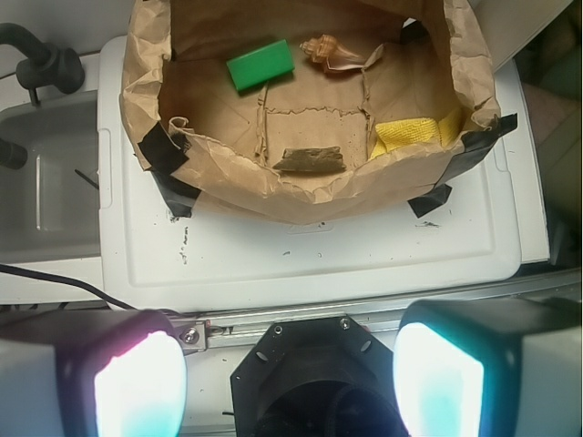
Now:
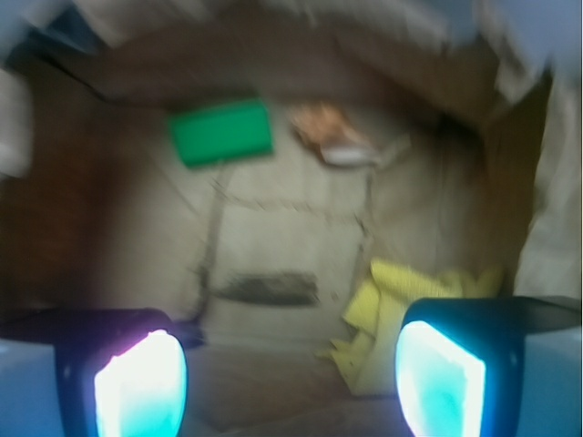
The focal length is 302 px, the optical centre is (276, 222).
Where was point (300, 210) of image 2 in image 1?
[319, 110]
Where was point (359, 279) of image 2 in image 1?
[370, 146]
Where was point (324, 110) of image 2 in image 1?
[324, 36]
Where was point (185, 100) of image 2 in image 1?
[229, 52]
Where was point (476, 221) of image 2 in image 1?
[440, 91]
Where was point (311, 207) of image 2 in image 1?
[326, 106]
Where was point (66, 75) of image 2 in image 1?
hidden
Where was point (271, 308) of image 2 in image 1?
[312, 177]
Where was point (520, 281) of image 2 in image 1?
[454, 75]
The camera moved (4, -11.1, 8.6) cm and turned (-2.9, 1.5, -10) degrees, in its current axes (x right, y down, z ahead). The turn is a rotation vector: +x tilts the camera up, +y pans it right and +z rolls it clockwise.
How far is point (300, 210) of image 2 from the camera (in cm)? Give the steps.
In image 1: (319, 110)
Lens distortion: small
Without the rotation = (319, 110) rotated by (2.9, -1.5, 10) degrees = (332, 102)
Shift in y = 102 − 210 = -108 px
Pixels from centre = 102 − 222 = -120 px
Depth = (focal length × move down − pixels from centre × move ahead) ÷ shift = (302 × (-11.1) − (-120) × 8.6) ÷ (-108) = (-3352.2 − (-1032)) ÷ (-108) = -2320.2 ÷ (-108) = 21.5 cm
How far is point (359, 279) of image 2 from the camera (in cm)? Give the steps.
In image 1: (370, 146)
Lens distortion: small
Without the rotation = (370, 146) rotated by (2.9, -1.5, 10) degrees = (376, 147)
Shift in y = 147 − 279 = -132 px
Pixels from centre = 147 − 222 = -75 px
Depth = (focal length × move down − pixels from centre × move ahead) ÷ shift = (302 × (-11.1) − (-75) × 8.6) ÷ (-132) = (-3352.2 − (-645)) ÷ (-132) = -2707.2 ÷ (-132) = 20.5 cm
